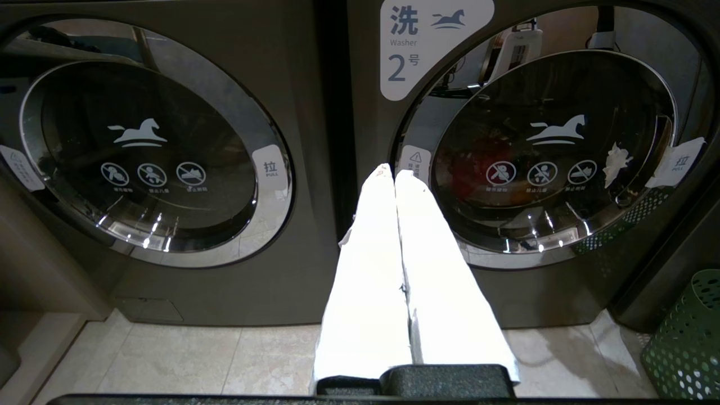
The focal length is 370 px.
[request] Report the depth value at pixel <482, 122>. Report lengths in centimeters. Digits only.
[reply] 62.7
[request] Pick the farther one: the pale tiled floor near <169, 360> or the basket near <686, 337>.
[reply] pale tiled floor
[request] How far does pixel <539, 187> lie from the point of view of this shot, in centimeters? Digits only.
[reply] 71.6
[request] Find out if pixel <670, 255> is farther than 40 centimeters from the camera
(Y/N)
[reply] Y
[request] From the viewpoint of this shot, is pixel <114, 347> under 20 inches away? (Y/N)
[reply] N
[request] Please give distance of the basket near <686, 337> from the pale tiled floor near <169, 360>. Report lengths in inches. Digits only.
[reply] 51.2
